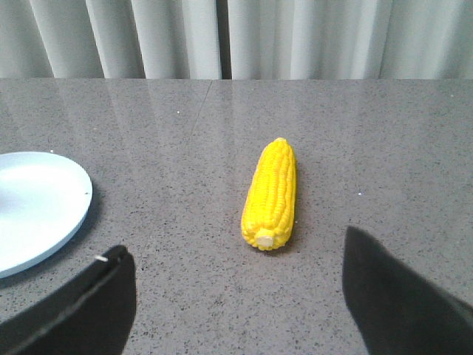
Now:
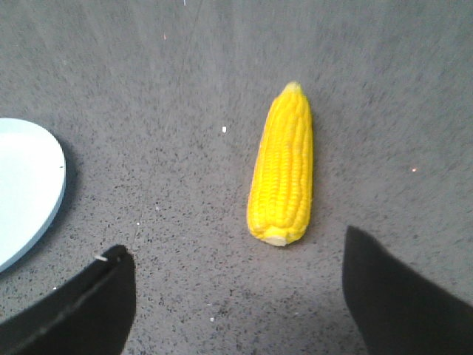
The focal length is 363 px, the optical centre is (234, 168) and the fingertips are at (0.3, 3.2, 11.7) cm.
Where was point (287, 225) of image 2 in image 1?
[274, 225]
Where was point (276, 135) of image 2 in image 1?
[266, 166]
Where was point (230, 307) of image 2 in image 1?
[224, 298]
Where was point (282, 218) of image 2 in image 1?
[270, 219]
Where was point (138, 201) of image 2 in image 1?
[149, 222]
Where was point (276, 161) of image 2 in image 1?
[265, 182]
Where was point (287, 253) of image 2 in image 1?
[275, 259]
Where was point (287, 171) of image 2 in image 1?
[274, 188]
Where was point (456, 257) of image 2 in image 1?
[419, 263]
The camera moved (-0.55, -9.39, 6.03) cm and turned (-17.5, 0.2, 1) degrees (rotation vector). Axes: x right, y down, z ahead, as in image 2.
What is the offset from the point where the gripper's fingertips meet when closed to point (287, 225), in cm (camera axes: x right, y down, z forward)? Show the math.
Same point in image 1: (274, 225)
Lens distortion: small
Corrected for the turn = (274, 225) rotated by (17.5, -0.2, -1) degrees = (273, 113)
Disparity in y = 113 - 225 = -112 px
Pixels from centre = 113 - 168 = -55 px
Depth = (focal length * move down - pixels from centre * move ahead) / disparity = (363 * (-9.39) - (-55) * 6.03) / (-112) = (-3408.57 - (-331.65)) / (-112) = -3076.92 / (-112) = 27.5 cm
Right of the camera = (x - centre x) * depth / focal length = (287 - 234) * 27.5 / 363 = 4.0 cm
Down from the camera = (y - centre y) * depth / focal length = (225 - 168) * 27.5 / 363 = 4.3 cm
Offset = (right, down, depth) - fingertips = (4.0, 4.3, 27.5) - (0.3, 3.2, 11.7) = (3.7, 1.1, 15.8) cm
Would closing now pinch that exact spot? no
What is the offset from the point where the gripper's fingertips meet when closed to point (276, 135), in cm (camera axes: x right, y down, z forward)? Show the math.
Same point in image 1: (266, 166)
Lens distortion: small
Corrected for the turn = (266, 166) rotated by (17.5, -0.2, -1) degrees = (265, 51)
Disparity in y = 51 - 135 = -84 px
Pixels from centre = 51 - 168 = -117 px
Depth = (focal length * move down - pixels from centre * move ahead) / disparity = (363 * (-9.39) - (-117) * 6.03) / (-84) = (-3408.57 - (-705.51)) / (-84) = -2703.06 / (-84) = 32.2 cm
Right of the camera = (x - centre x) * depth / focal length = (276 - 234) * 32.2 / 363 = 3.7 cm
Down from the camera = (y - centre y) * depth / focal length = (135 - 168) * 32.2 / 363 = -2.9 cm
Offset = (right, down, depth) - fingertips = (3.7, -2.9, 32.2) - (0.3, 3.2, 11.7) = (3.4, -6.1, 20.5) cm
Would closing now pinch that exact spot? no
